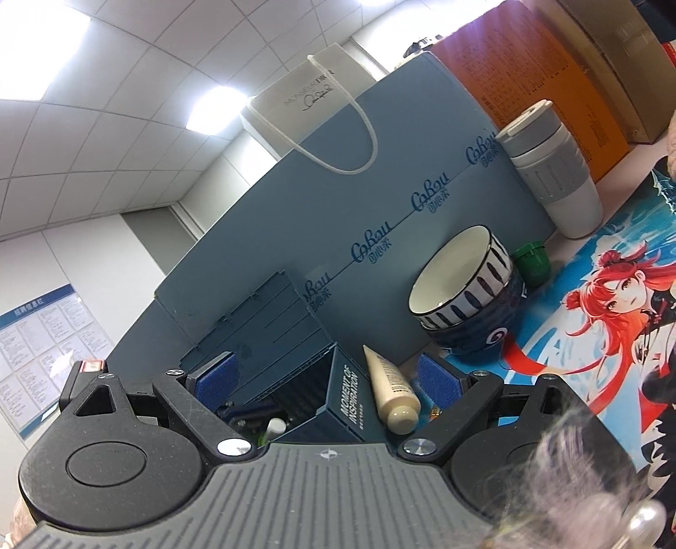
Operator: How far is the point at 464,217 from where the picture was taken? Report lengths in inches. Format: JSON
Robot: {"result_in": 12.7}
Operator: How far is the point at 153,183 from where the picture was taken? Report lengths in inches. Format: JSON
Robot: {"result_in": 126.2}
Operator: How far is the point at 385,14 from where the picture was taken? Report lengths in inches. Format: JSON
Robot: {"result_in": 115.8}
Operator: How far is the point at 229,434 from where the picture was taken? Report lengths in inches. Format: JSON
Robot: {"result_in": 2.4}
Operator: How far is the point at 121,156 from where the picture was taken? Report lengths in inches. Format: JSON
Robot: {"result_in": 89.0}
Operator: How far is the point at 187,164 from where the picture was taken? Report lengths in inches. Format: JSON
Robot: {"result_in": 138.0}
